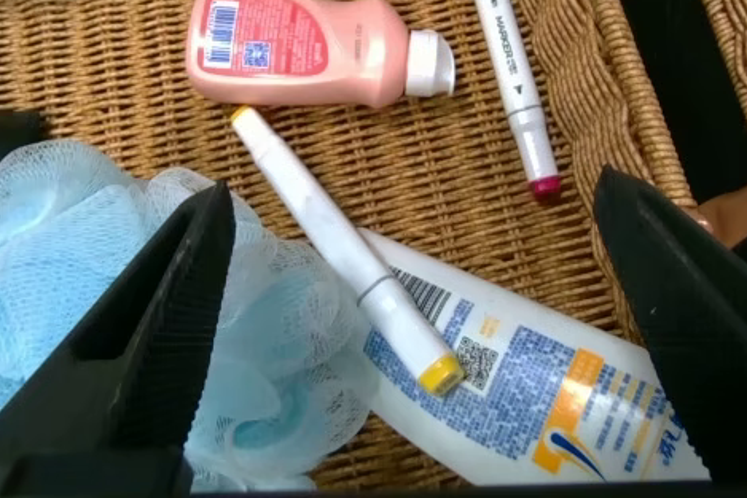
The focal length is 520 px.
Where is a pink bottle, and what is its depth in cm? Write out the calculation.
Position in the image: (289, 46)
Endpoints: (189, 39), (452, 57)
Size in the image = √((452 - 189)² + (57 - 39)²) = 264 px
Real size ≈ 11.3 cm
Distance = focal length × real size / size in the image = 520 × 11.3 / 264 = 22.3 cm
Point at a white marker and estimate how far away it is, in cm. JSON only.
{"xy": [398, 320], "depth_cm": 16.7}
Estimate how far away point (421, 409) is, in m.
0.164
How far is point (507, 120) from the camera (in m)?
0.239
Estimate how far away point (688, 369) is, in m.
0.090
